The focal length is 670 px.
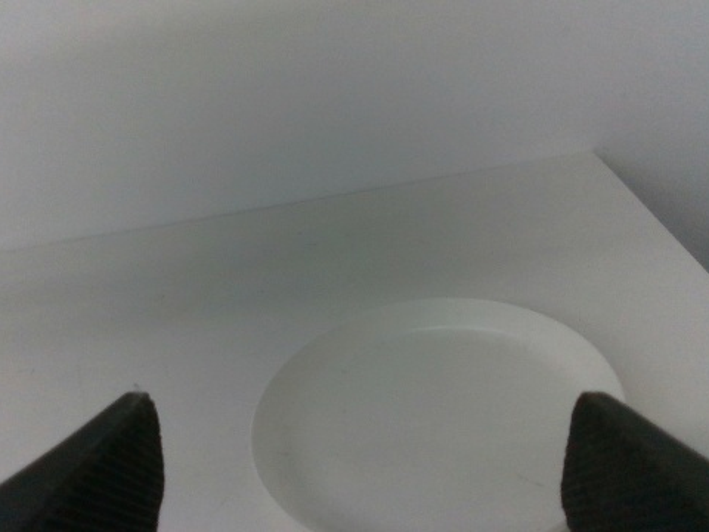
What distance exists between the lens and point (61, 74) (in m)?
0.57

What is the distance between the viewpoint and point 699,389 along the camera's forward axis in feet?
1.13

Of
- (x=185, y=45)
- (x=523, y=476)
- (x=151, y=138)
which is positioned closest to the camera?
(x=523, y=476)

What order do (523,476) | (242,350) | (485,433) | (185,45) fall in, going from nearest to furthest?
(523,476) < (485,433) < (242,350) < (185,45)

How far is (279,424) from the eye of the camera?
35.8 cm

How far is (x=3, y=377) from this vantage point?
1.490 ft

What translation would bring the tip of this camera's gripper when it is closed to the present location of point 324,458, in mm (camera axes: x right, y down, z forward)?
(-16, 65, 219)

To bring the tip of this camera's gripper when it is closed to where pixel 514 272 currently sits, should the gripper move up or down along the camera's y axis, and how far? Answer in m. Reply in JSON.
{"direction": "up", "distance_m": 0.028}

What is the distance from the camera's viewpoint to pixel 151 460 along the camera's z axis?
11.1cm

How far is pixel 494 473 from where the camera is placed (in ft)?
1.03

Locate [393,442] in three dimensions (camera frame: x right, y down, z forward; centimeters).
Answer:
(2.0, 9.0, 34.2)

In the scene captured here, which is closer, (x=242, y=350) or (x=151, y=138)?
(x=242, y=350)

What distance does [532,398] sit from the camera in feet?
1.16

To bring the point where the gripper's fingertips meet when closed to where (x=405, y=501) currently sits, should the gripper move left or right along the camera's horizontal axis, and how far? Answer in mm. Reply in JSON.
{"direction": "right", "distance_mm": 22}

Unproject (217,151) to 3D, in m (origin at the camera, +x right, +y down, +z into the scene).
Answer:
(-0.126, -0.106, 0.612)

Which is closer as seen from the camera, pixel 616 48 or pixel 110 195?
pixel 616 48

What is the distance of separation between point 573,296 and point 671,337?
66 mm

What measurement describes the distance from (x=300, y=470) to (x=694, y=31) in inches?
19.59

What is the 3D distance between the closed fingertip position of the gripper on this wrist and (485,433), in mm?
233

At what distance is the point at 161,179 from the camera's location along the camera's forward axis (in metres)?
0.62

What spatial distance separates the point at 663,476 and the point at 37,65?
1.989 ft

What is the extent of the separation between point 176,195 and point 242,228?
0.08 meters

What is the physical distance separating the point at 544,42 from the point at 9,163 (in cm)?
49.1

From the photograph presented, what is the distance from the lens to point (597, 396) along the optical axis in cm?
11.6

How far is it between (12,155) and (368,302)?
377 millimetres

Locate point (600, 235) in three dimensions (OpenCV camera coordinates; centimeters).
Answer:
(17.7, -2.2, 49.5)
